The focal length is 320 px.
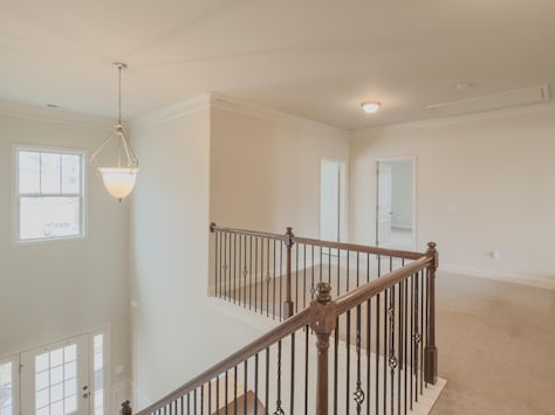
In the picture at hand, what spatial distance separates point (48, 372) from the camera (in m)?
5.63

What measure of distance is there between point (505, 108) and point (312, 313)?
185 inches

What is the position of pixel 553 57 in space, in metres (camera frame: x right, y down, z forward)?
(2.55, -1.39, 2.70)

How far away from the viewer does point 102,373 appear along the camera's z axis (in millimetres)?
6098

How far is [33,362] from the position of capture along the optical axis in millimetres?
5437

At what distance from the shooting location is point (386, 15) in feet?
7.15

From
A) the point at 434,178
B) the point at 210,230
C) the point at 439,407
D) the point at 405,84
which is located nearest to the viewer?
the point at 439,407

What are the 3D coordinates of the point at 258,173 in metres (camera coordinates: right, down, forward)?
(-0.26, -0.52, 4.89)

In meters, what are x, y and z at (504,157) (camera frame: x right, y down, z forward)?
(3.34, -0.74, 4.43)

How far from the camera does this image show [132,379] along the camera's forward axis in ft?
20.6

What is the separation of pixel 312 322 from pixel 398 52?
2.50 m

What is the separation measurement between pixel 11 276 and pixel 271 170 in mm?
4071

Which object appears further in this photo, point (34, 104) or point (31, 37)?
point (34, 104)

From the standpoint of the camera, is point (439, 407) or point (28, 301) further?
point (28, 301)

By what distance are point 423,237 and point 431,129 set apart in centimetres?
186

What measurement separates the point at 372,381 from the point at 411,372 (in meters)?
0.64

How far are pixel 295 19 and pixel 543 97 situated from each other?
11.8 ft

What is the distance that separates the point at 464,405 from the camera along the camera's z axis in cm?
206

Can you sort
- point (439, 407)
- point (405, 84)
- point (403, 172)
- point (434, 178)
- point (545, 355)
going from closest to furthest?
point (439, 407) → point (545, 355) → point (405, 84) → point (434, 178) → point (403, 172)

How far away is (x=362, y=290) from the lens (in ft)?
5.13

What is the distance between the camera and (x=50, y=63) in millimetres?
3391

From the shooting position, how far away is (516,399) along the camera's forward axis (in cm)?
207

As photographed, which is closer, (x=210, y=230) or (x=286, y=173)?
(x=210, y=230)
